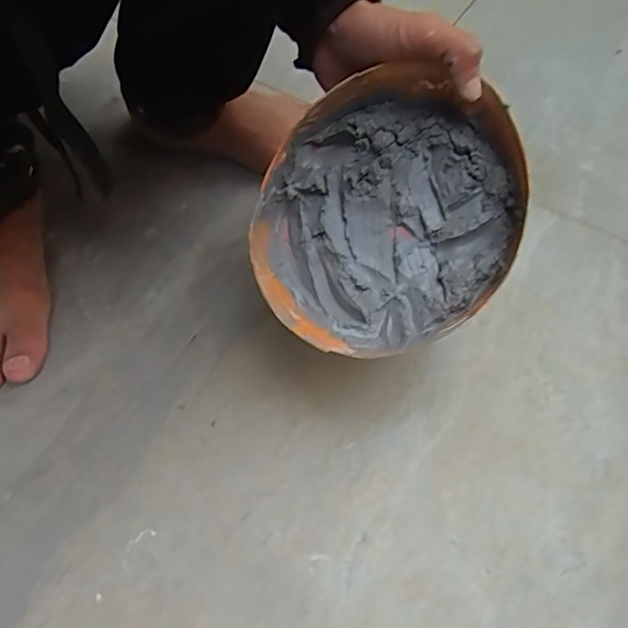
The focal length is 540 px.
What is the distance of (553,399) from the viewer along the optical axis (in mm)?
431

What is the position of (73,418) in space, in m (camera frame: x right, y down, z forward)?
(-0.188, 0.082, 0.421)

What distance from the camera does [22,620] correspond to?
357 millimetres

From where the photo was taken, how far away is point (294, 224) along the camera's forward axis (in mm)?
394

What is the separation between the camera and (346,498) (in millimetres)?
394

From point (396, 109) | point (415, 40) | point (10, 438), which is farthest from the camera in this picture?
point (10, 438)

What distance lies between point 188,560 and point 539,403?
0.955ft

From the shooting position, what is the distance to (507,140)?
0.333 metres

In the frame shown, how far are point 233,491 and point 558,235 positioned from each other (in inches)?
14.71

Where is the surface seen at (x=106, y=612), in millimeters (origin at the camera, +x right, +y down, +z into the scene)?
(-138, 199, 359)

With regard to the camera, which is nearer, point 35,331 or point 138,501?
point 138,501

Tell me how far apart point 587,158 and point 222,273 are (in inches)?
15.46

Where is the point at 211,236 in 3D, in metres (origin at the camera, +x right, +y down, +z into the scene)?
(-0.096, -0.073, 0.506)

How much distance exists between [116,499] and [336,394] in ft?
0.594

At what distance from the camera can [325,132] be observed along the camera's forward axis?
38.6 cm

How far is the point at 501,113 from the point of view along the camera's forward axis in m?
0.329

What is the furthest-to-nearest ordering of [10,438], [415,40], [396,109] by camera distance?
[10,438] → [396,109] → [415,40]

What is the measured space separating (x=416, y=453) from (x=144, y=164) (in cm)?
44.1

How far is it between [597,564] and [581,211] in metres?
0.318

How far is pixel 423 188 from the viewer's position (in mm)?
374

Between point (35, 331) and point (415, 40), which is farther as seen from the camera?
point (35, 331)

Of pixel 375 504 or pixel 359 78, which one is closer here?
pixel 359 78

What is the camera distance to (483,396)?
434 mm
